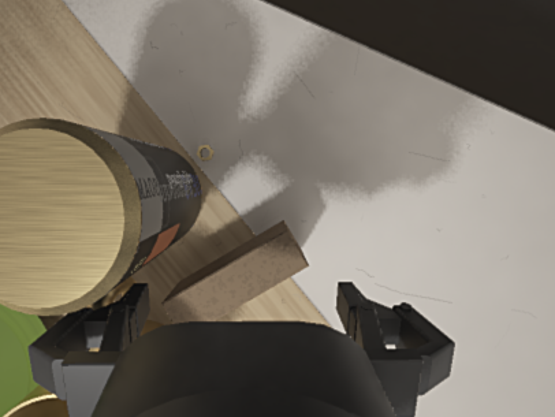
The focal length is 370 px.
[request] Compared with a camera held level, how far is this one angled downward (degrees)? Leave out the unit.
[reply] 84
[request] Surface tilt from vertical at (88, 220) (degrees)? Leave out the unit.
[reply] 90
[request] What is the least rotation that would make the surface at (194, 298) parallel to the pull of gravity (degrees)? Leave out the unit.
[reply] 90
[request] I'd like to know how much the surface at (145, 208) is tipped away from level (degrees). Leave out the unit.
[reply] 88
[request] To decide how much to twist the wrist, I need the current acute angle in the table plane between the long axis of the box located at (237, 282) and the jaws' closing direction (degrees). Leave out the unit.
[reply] 31
